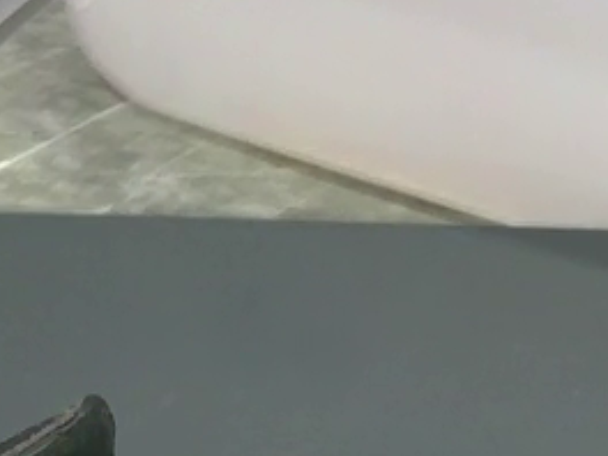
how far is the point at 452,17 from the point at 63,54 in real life About 17.9 cm, straight-line.
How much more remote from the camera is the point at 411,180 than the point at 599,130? 4.8 cm, approximately.
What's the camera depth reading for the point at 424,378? The point at 424,378 sits about 22.7 cm away.
